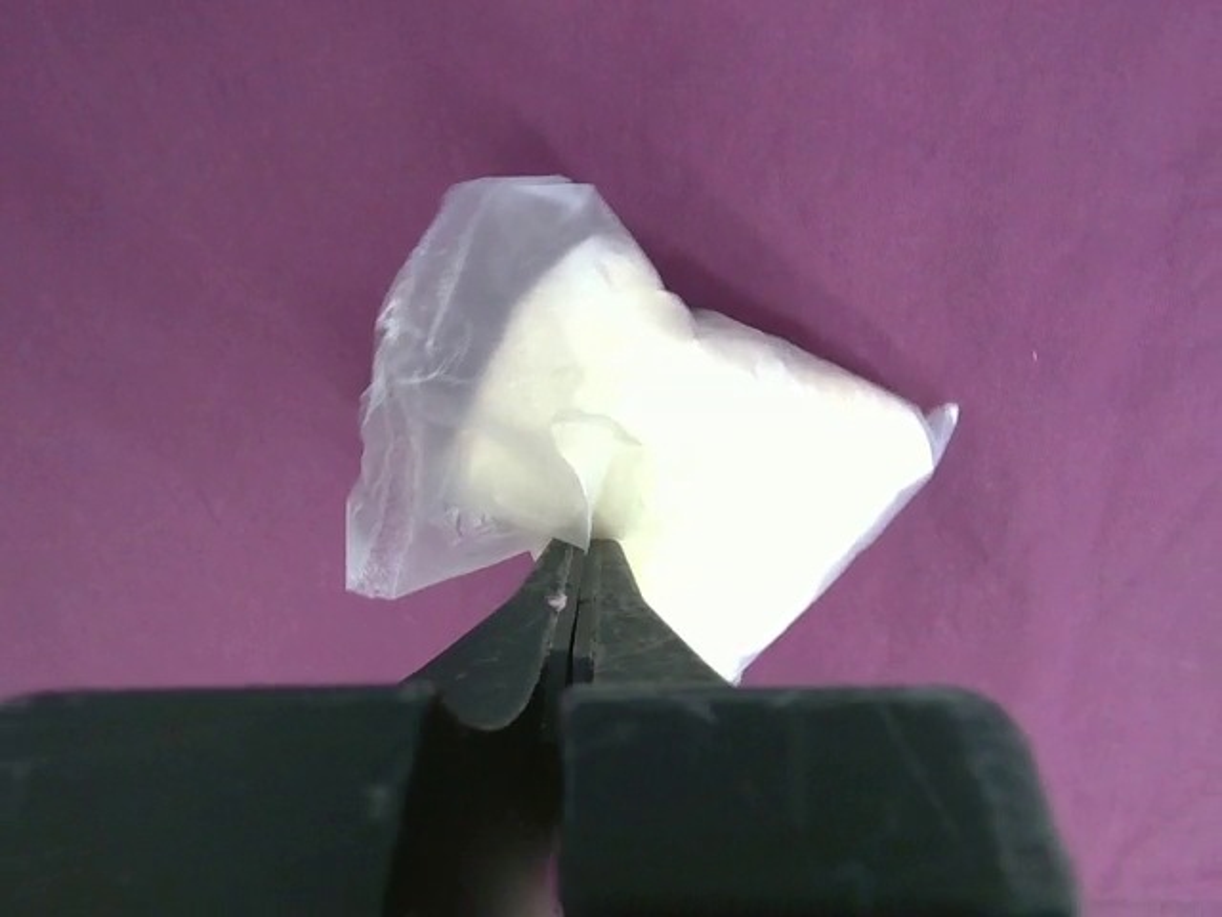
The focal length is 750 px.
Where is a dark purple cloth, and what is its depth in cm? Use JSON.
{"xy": [961, 199], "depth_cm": 14.9}
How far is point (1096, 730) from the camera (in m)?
0.211
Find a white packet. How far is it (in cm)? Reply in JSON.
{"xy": [554, 400], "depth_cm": 14.7}
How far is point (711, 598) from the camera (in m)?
0.164
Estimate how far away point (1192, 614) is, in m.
0.195
